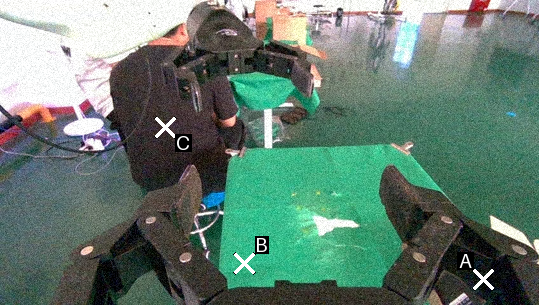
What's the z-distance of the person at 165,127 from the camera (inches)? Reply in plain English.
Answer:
About 39.1 inches.
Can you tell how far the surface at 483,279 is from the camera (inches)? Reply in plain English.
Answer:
Roughly 3.6 inches.
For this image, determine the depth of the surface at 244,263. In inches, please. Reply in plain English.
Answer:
Somewhere near 22.7 inches.
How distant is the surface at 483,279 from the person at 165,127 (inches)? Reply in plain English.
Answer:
Somewhere around 40.1 inches.
